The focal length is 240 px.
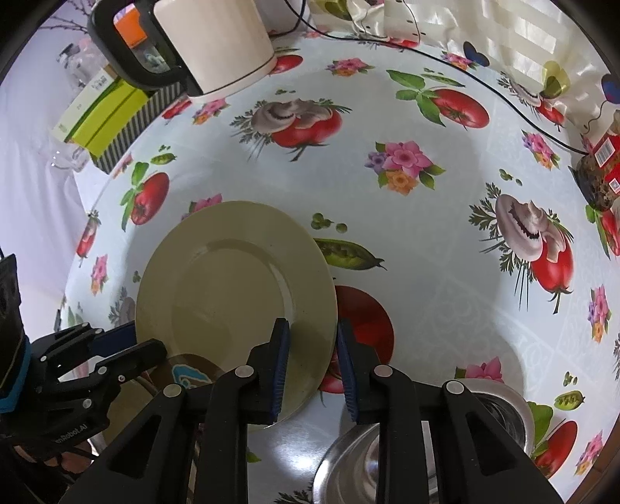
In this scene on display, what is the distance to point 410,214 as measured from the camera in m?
0.150

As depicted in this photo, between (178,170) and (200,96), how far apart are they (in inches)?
4.94

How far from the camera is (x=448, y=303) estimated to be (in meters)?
0.129

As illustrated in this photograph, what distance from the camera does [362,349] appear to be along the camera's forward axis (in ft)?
0.298

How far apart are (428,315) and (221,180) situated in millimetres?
195

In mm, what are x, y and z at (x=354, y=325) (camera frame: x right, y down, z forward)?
(27, 37, 139)

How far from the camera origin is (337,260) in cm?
15.2

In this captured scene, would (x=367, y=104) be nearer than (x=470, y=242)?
No

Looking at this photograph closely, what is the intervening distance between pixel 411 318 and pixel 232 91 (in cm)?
31.8

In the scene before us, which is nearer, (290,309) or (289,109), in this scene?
(290,309)

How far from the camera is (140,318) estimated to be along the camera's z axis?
0.469 feet

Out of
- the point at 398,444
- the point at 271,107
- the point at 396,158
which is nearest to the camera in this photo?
the point at 398,444

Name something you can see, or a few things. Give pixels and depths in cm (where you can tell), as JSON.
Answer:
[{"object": "cream electric kettle", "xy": [217, 43]}, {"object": "round pale-green plate", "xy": [233, 295], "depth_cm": 14.2}]

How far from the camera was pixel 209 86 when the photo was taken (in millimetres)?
222

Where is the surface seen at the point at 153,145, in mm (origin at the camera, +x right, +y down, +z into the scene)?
(-218, -166, 250)

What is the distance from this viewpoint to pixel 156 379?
128mm

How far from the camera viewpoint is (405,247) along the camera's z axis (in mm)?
144

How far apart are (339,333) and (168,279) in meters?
0.125
